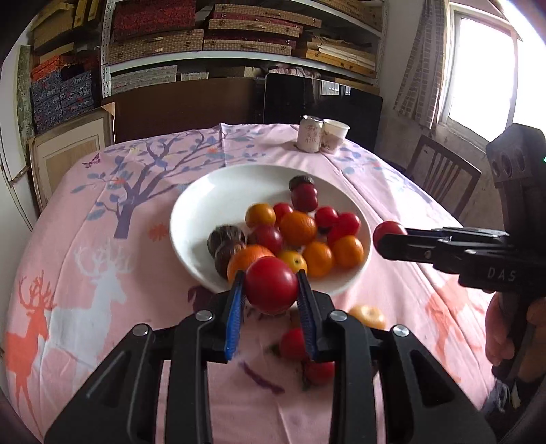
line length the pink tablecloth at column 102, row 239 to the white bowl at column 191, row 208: 14.5 cm.
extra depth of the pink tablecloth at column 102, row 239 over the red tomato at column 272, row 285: 12.6 cm.
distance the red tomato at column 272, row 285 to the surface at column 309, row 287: 1.8 cm.
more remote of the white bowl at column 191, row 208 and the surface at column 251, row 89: The surface at column 251, row 89.
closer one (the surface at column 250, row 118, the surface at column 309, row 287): The surface at column 309, row 287.
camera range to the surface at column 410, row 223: 33.5 cm.
